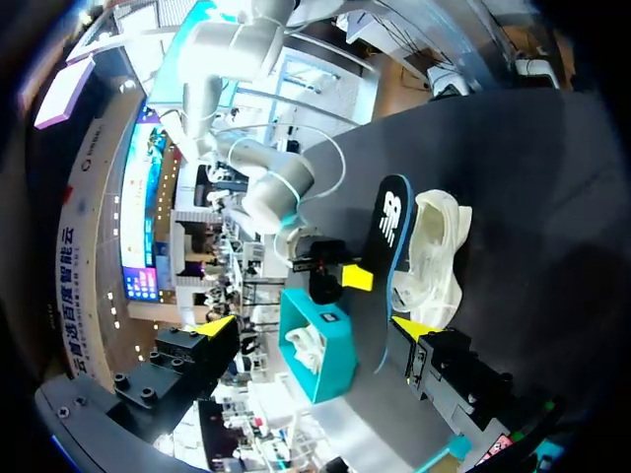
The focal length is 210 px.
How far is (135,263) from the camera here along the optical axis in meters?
4.868

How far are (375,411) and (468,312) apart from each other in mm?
439

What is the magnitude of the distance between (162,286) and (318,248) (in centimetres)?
724.9

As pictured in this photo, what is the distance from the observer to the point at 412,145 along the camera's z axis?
45.2 centimetres

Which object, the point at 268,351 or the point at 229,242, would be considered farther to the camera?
the point at 229,242

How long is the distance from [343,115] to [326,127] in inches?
14.97

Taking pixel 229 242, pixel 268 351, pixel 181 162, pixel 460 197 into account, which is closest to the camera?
pixel 460 197

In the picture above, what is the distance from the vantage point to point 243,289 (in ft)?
9.921

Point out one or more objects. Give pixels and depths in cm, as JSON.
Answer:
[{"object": "insole", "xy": [393, 222], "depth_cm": 21.6}]

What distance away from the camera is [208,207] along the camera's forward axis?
5.713 metres

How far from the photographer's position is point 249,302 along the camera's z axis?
3.238 metres

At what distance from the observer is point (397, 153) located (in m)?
0.498

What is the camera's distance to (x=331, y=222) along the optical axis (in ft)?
2.567

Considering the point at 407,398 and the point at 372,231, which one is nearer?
the point at 372,231

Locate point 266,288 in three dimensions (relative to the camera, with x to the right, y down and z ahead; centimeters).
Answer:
(-80.2, 79.8, 343.0)

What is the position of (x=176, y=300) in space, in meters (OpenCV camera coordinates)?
(-4.382, 1.881, 5.452)

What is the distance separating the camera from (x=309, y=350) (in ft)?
2.266

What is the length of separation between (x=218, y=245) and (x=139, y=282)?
3410mm
